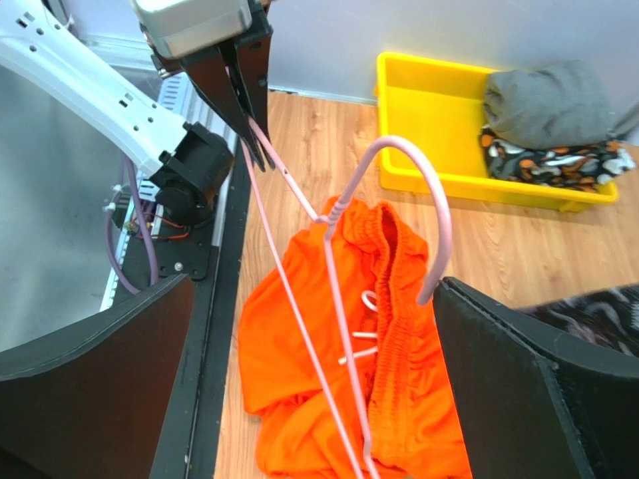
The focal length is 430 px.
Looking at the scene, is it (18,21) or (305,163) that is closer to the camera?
(18,21)

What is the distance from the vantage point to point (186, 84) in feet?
2.27

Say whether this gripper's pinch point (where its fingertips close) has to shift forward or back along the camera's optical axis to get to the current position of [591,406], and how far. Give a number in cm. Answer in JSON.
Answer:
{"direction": "back", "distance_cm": 8.4}

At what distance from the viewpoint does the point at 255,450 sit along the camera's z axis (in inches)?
18.01

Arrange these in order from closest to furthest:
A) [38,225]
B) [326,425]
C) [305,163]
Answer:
[326,425]
[38,225]
[305,163]

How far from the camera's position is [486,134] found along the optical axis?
0.72 metres

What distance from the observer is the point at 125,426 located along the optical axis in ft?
0.33

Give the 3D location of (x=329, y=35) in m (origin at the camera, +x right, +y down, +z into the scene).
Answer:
(0.017, -0.330, 0.691)

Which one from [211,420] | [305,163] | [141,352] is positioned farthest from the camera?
[305,163]

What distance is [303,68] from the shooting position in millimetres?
748

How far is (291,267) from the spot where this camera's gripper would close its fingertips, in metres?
0.41

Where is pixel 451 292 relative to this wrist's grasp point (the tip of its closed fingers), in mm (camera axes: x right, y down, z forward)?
(44, 0, -18)

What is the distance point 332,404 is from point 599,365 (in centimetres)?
40.7

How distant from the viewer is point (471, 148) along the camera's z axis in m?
0.73

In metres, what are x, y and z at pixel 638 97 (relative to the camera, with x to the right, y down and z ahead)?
(0.584, -0.260, 0.788)

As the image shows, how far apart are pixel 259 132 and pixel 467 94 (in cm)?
60.2

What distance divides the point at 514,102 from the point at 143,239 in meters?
0.56

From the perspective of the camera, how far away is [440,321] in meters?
0.14

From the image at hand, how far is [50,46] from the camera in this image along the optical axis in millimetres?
390

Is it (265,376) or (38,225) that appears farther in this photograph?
(38,225)

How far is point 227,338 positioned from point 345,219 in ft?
0.71

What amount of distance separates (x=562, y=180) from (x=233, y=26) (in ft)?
2.08

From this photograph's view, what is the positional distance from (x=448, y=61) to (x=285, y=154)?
32.7 cm

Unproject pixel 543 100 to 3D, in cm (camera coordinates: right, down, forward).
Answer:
(32.2, -20.0, 61.8)

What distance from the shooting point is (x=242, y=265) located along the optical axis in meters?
0.57

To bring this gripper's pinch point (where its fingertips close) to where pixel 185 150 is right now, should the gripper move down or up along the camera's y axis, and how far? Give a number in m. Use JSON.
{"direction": "up", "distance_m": 0.113}

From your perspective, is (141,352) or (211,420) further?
(211,420)
